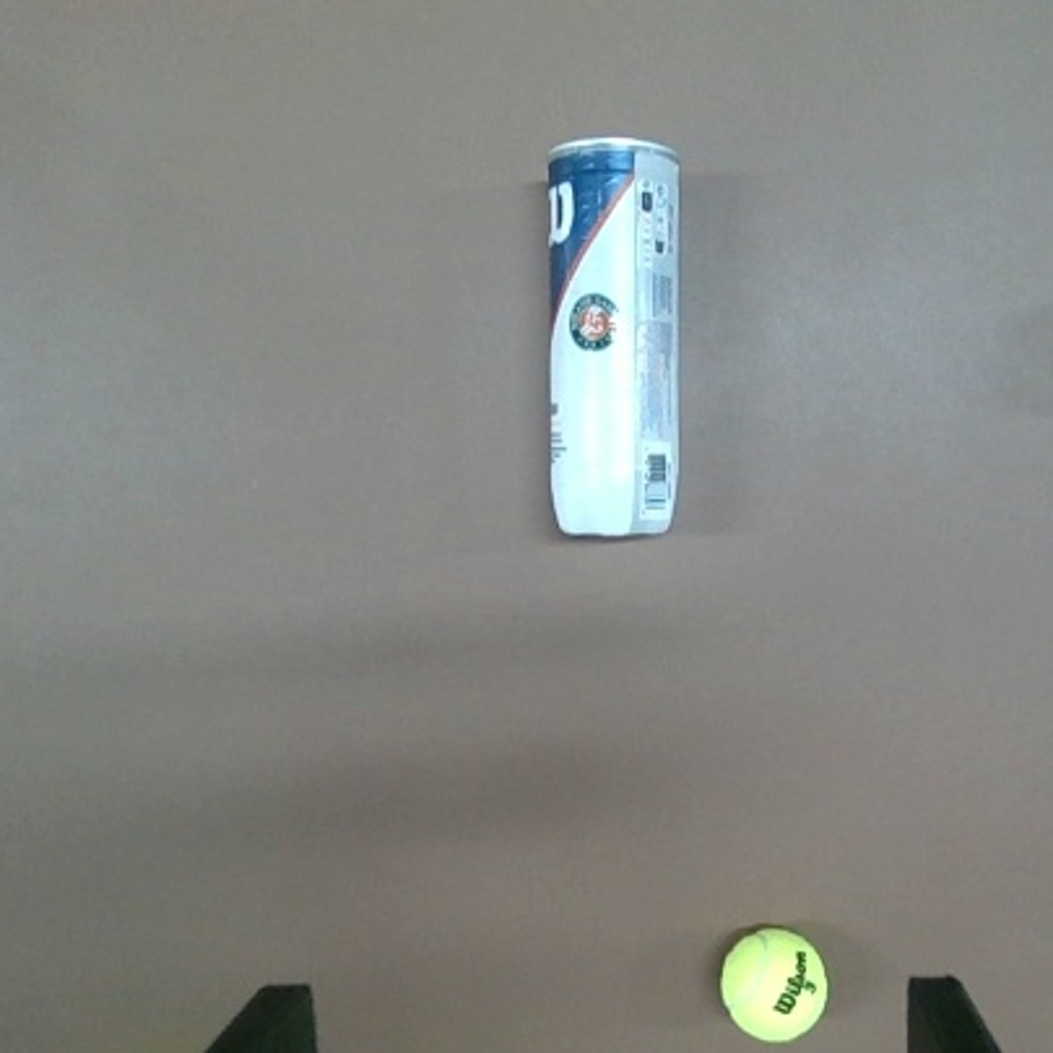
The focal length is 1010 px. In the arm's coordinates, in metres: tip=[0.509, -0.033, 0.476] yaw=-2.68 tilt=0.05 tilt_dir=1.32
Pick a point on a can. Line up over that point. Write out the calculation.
Can: pixel (614, 341)
Going straight down, the gripper lands at: (681, 604)
Offset right in the image ≈ -0.033 m
Offset up in the image ≈ 0.154 m
Image right, in the arm's axes = (cos(yaw), sin(yaw)) = (cos(-2.68), sin(-2.68)) = (-0.895, -0.445)
Image up, in the arm's axes = (-sin(yaw), cos(yaw)) = (0.445, -0.895)
Move = offset right × image right + offset up × image up = -0.033 × (-0.895, -0.445) + 0.154 × (0.445, -0.895) = (0.098, -0.123) m
Goal = tip + move = (0.509, -0.033) + (0.098, -0.123) = (0.607, -0.156) m
Length of the move = √(0.098² + (-0.123)²) = 0.157 m
Lined up before the move (within 0.02 m)? 0.157 ≥ 0.02, so no
